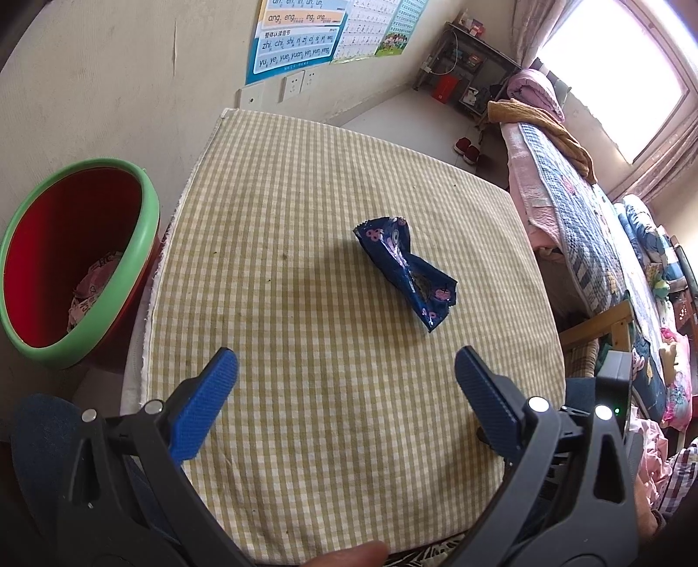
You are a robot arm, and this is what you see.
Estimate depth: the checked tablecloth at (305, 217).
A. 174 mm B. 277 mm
B

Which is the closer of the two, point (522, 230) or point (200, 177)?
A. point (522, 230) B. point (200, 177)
B

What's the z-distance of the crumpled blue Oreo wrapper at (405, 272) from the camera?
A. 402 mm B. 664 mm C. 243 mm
C

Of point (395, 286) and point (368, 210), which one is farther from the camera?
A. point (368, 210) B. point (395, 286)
A

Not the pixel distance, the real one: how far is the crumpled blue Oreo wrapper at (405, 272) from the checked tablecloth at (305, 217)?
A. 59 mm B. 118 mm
B

